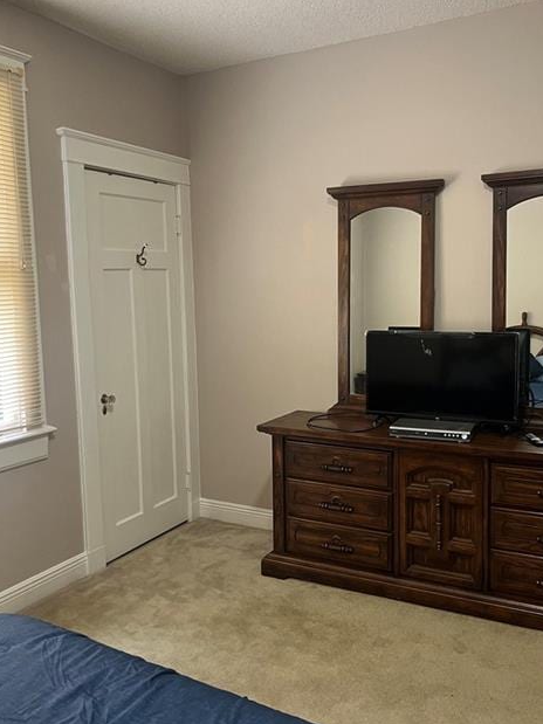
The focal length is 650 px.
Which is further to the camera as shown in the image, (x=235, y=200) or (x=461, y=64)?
(x=235, y=200)

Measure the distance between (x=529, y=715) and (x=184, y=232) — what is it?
9.94ft

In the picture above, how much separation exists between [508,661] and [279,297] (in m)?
2.18

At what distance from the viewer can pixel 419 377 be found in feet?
10.3

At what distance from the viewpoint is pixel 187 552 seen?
3.69 m

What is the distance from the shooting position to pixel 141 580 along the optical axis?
3.35 m

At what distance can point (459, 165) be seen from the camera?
3248 millimetres

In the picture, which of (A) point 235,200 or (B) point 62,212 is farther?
(A) point 235,200

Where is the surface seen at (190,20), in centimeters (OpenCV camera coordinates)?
(-39, -164, 312)

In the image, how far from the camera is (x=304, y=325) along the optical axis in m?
3.76

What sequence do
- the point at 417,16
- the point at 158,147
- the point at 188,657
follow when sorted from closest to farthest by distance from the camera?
the point at 188,657 → the point at 417,16 → the point at 158,147

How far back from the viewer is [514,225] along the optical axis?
311 cm

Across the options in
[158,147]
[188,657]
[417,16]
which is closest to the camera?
[188,657]

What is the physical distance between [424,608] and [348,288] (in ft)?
5.42

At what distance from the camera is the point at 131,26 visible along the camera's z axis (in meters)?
3.18

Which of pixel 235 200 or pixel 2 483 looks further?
pixel 235 200

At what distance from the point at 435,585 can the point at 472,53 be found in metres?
2.54

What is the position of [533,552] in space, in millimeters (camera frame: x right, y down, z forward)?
(1114, 812, 2792)

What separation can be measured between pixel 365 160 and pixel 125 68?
140cm

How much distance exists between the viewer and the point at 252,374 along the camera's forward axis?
3971 millimetres

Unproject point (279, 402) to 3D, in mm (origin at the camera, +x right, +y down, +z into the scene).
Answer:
(45, 243, 3900)

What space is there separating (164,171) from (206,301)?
815mm

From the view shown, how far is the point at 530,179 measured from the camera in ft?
9.90
